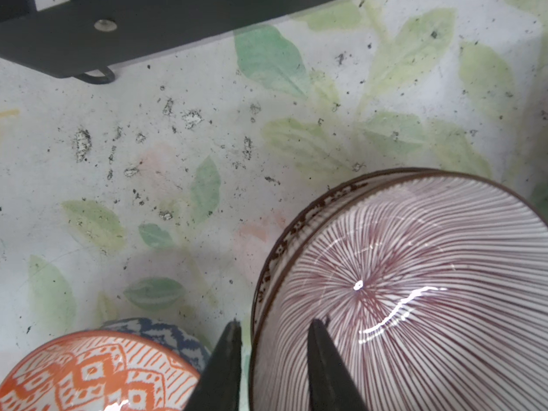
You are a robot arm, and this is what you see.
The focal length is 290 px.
Would the orange bowl seen at x=85, y=391 require a move to the left to line up with the stationary gripper? No
What lateral direction should the gripper take to approach the pink ribbed bowl seen at x=432, y=291? right
Is the orange bowl seen at x=85, y=391 down or up from the pink ribbed bowl seen at x=432, y=291, going by the image? down
